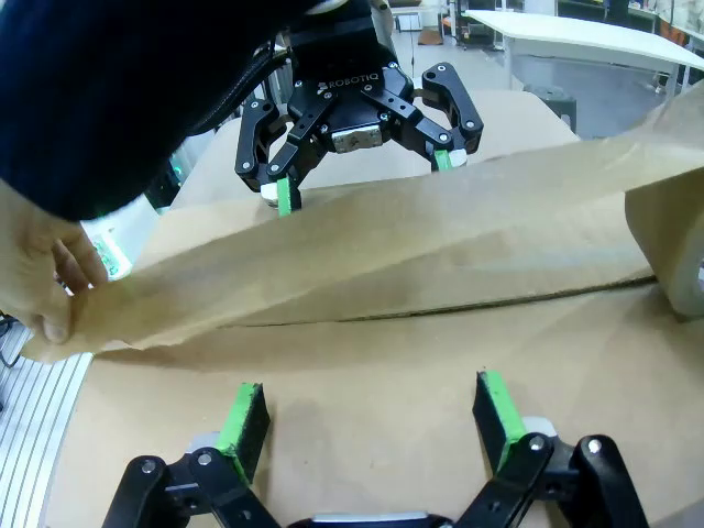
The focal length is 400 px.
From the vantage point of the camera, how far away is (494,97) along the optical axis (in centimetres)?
61.3

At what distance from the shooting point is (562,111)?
5.902 ft

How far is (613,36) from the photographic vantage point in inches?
45.93

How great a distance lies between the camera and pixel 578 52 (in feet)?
3.516

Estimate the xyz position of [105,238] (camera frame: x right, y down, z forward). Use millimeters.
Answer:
(-411, -56, 560)

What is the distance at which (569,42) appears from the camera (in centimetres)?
105.7

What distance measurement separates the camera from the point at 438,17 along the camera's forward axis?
371.7 centimetres

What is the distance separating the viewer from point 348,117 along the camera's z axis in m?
0.253

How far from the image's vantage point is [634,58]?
1035 mm

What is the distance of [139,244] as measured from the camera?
605 mm
